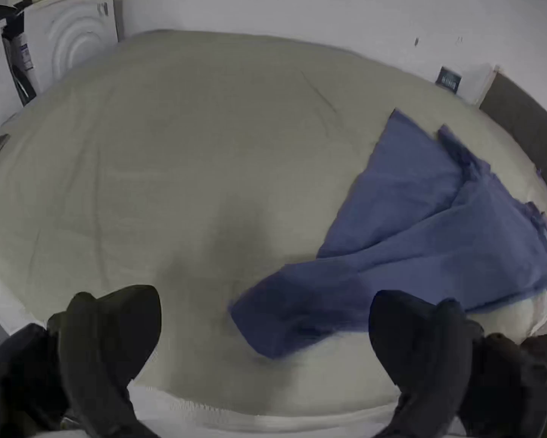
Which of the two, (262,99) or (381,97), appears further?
(381,97)

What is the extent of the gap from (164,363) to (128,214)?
0.477 ft

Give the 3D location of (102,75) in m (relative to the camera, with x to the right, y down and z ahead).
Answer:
(-0.454, -0.363, 0.356)

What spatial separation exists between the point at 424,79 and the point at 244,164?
3.985 feet

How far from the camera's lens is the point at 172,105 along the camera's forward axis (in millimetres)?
293

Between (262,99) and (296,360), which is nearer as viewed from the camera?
(296,360)

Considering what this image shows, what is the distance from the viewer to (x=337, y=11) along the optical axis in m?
0.643

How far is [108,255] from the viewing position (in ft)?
0.535

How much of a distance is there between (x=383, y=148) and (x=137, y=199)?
0.333 m

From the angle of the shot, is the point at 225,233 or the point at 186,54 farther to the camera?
the point at 186,54

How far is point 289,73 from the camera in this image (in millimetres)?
422

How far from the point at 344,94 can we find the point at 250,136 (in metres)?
0.275

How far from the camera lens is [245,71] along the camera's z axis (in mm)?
400

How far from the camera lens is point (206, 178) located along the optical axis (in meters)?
0.223

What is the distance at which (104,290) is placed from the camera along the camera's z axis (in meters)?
0.147

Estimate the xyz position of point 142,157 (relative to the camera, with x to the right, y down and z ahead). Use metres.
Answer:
(-0.164, -0.073, 0.228)

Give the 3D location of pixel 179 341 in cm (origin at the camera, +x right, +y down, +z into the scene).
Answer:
(-7.1, 9.7, 14.1)

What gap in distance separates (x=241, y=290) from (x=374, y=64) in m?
0.993

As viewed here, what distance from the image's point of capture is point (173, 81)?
0.343m

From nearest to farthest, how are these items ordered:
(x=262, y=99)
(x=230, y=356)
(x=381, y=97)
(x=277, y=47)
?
(x=230, y=356), (x=262, y=99), (x=381, y=97), (x=277, y=47)

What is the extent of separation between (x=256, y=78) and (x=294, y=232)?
354 millimetres

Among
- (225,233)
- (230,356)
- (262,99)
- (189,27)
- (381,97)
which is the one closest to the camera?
(230,356)

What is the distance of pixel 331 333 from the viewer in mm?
155
